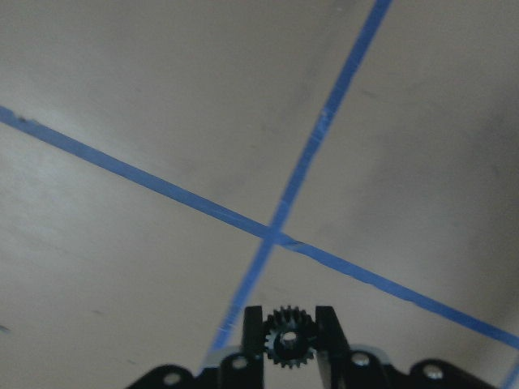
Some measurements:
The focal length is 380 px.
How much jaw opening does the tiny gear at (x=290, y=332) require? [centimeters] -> Just about 1.8 cm.
